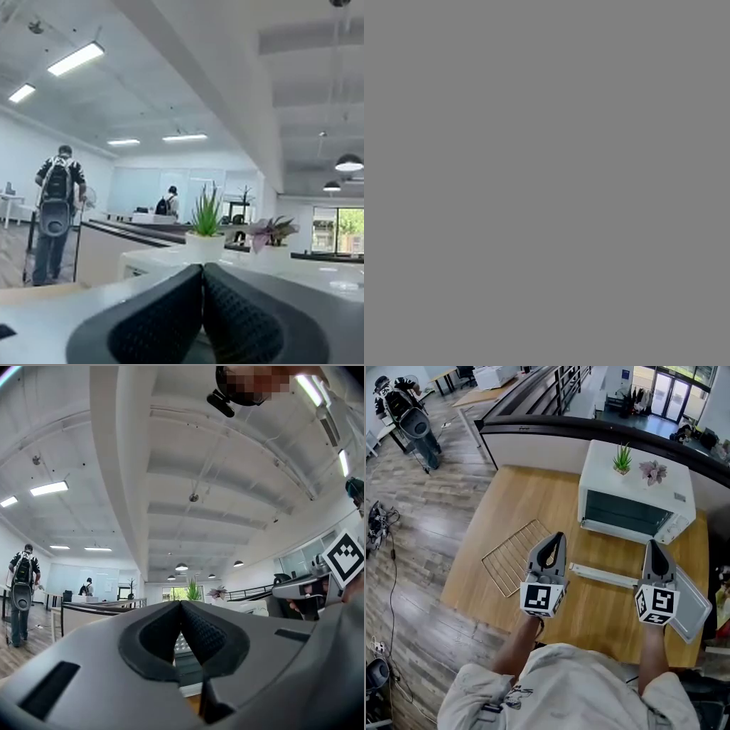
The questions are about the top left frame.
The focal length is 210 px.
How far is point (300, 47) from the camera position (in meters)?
2.43

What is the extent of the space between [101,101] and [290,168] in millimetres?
5320

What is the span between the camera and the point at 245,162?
4882mm

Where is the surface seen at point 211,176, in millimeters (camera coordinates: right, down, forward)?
(698, -117, 5136)

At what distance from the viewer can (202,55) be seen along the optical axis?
1.43 meters

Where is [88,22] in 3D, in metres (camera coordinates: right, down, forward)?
(-1.470, -2.350, 2.596)

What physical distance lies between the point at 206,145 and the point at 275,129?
5.810 feet

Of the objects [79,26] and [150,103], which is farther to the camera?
[150,103]

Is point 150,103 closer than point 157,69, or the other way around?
point 157,69

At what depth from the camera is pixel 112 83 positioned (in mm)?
4238

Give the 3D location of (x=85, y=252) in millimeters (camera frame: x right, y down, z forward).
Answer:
(-388, 287, 816)

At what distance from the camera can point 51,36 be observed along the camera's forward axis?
9.449ft

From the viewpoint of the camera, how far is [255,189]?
470.6 cm

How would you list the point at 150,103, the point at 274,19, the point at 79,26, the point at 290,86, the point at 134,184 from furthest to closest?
1. the point at 134,184
2. the point at 150,103
3. the point at 290,86
4. the point at 79,26
5. the point at 274,19

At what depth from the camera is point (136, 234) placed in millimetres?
738

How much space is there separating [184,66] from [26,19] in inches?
125.51

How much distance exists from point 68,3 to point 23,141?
3757mm

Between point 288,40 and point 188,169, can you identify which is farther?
point 188,169

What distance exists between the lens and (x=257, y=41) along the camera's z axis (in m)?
2.66

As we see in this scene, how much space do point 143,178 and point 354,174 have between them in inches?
222.36

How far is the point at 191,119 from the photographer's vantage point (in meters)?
5.17

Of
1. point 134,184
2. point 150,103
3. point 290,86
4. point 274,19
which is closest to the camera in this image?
point 274,19

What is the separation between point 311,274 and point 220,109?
6.347ft
